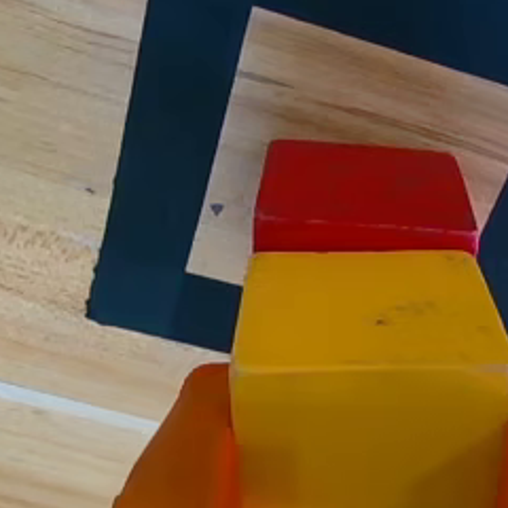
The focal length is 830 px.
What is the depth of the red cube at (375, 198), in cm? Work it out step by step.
Physical size ≈ 3.9 cm
Endpoints: (259, 196), (468, 200)
Apparent size = sqrt((468 - 259)^2 + (200 - 196)^2) = 209 px
Depth = focal length * physical size / apparent size = 830 * 3.9 / 209 = 15.5 cm
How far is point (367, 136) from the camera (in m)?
0.18
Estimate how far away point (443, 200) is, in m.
0.15
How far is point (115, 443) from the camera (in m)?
0.23
